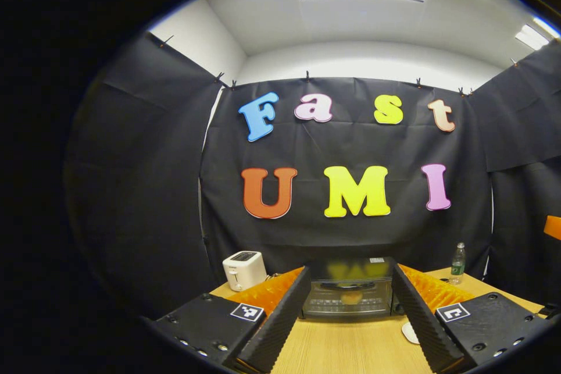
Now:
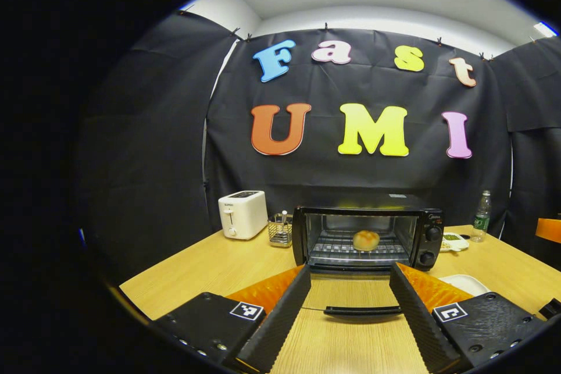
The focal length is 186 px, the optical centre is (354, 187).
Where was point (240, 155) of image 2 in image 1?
[236, 217]
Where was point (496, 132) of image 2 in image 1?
[476, 175]
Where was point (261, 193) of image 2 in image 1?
[259, 255]
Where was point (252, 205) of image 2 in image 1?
[252, 266]
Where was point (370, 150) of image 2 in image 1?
[354, 212]
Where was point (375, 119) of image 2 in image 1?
[357, 181]
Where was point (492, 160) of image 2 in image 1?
[472, 204]
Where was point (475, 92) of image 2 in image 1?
[454, 136]
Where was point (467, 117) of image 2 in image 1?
[445, 166]
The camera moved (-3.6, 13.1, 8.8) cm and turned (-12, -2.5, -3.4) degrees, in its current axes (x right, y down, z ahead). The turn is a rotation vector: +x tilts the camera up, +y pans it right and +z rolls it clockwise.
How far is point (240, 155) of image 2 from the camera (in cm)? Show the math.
In image 1: (236, 217)
Lens distortion: too large to triangulate
Estimated depth ~ 73.9 cm
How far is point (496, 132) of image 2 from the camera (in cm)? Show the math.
In image 1: (476, 175)
Lens distortion: too large to triangulate
Estimated depth ~ 78.0 cm
